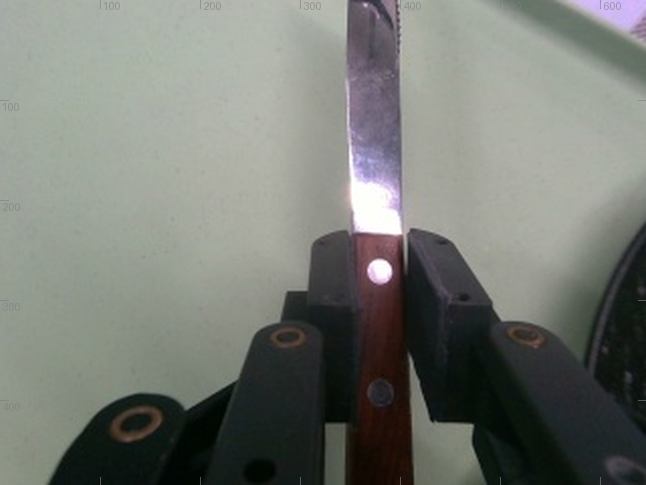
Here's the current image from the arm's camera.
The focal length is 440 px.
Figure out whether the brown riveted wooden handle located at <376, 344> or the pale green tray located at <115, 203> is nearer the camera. the brown riveted wooden handle
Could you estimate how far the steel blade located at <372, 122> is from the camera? 102 millimeters
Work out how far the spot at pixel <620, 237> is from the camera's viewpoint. 143 millimeters
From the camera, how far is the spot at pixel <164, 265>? 159 millimeters
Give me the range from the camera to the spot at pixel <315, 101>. 171 millimeters
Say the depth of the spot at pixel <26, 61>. 193 millimeters
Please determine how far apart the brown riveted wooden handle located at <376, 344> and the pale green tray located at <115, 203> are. 123 millimeters
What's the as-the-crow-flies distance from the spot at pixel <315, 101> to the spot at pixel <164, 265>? 84 millimeters
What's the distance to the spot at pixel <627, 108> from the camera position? 156 millimeters
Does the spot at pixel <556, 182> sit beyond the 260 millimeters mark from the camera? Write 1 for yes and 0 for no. 0
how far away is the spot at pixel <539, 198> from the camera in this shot 150 millimeters
